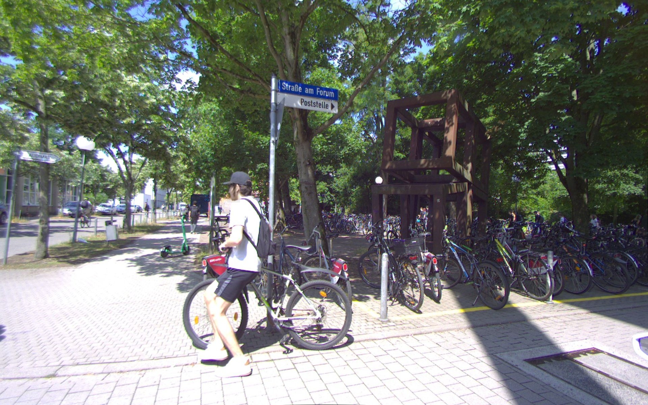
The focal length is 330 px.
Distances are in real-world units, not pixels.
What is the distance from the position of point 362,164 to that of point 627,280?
29648 millimetres

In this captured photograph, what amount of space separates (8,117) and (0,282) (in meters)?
15.2

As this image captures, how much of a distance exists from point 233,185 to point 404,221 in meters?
36.2

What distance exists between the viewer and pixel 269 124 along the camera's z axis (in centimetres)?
399

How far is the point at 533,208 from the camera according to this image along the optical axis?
28.3 meters

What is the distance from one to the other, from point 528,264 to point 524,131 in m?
3.78

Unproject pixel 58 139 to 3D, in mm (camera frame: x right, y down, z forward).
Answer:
(-44700, -10495, 55334)

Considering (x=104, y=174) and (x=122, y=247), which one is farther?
(x=104, y=174)

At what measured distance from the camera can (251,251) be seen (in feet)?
9.18

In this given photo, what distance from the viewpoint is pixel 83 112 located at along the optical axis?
31.0 ft

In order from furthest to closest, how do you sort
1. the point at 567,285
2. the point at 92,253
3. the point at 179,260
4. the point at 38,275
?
the point at 92,253 > the point at 179,260 > the point at 38,275 > the point at 567,285

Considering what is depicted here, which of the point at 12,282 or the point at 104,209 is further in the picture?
the point at 104,209

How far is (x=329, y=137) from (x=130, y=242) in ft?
32.7

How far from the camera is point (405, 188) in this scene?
944cm

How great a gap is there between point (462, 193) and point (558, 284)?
431 centimetres

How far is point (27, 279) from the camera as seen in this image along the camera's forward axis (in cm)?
689

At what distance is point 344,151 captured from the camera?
15579 mm

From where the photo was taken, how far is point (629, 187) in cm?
2325

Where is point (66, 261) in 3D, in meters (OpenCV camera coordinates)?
(-6.82, 1.42, 8.74)

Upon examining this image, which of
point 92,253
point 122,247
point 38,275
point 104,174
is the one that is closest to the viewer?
point 38,275

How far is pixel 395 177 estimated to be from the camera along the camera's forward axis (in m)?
11.4

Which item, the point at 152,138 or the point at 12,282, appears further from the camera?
the point at 152,138

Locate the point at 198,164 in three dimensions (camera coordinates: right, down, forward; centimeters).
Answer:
(-1127, -345, 2927)
